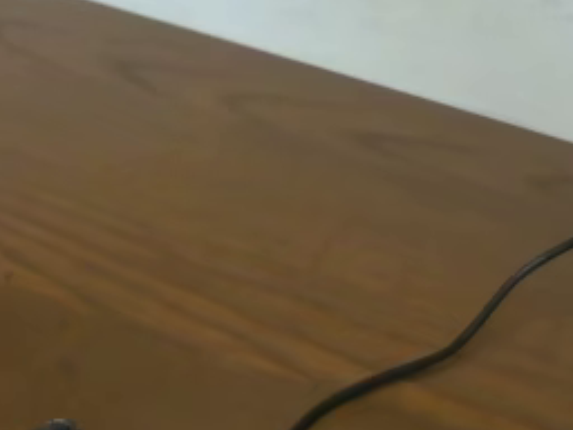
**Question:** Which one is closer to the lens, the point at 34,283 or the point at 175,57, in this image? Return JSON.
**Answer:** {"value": "point at 34,283"}

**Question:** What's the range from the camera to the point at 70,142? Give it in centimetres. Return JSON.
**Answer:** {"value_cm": 48.1}

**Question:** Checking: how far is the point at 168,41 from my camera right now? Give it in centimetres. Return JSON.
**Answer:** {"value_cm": 63.8}

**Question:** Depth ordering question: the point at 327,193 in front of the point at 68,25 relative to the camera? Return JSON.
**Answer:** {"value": true}

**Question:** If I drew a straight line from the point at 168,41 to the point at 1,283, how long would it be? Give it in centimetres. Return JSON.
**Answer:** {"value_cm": 32.5}

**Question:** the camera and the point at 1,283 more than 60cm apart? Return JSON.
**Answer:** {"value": false}

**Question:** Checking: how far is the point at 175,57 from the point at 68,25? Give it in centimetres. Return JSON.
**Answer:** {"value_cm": 9.4}

